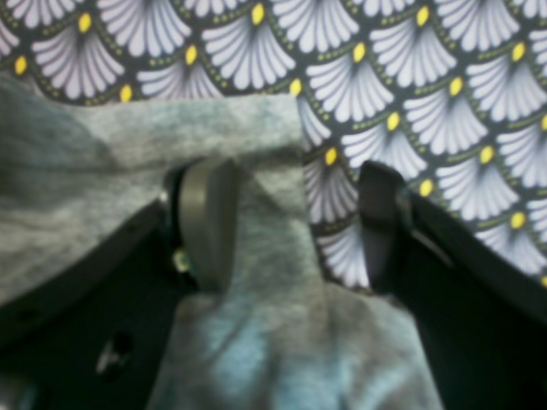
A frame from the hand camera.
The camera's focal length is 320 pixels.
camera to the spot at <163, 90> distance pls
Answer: Approximately 118 mm.
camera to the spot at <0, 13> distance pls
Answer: Approximately 117 mm.
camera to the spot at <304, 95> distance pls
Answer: Approximately 117 mm.
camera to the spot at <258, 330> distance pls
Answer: Approximately 126 mm.
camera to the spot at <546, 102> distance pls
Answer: Approximately 114 mm.
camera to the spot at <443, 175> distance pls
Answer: Approximately 119 mm.
